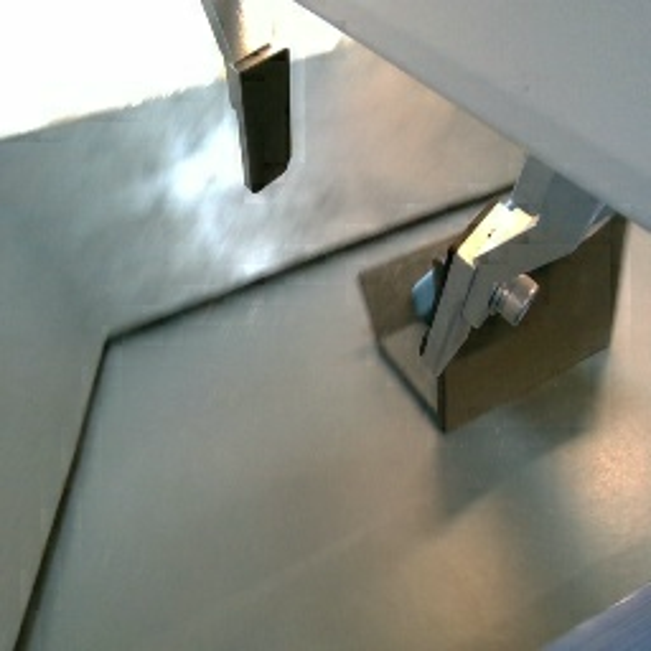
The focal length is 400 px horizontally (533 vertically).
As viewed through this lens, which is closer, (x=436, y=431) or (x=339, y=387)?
(x=436, y=431)

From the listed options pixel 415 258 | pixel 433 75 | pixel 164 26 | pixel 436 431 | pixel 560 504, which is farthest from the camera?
pixel 164 26

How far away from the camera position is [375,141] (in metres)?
0.450

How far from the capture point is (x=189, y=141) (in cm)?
42.6

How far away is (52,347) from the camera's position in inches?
11.98

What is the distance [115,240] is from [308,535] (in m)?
0.312

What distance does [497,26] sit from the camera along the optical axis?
0.061 m

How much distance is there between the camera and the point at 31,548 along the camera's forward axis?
196mm

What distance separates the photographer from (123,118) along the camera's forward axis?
0.426 m

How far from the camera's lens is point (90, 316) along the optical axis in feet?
1.203

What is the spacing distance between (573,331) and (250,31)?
0.207 metres

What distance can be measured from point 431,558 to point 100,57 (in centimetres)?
53.5

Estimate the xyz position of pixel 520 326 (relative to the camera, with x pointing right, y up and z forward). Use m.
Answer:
(0.107, 0.001, 0.209)

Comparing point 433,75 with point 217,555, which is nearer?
point 433,75

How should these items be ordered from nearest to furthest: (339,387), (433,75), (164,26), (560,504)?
(433,75) → (560,504) → (339,387) → (164,26)

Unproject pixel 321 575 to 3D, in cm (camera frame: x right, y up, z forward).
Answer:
(0.2, -8.0, 17.0)

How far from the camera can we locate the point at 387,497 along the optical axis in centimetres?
19.3

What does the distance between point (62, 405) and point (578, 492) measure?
1.011ft

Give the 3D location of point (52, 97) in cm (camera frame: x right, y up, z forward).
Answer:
(-31.2, 20.3, 46.3)

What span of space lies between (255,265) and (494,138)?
309 mm

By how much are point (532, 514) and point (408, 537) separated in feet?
0.178

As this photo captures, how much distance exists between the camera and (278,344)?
0.314m

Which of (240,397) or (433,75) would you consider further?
(240,397)
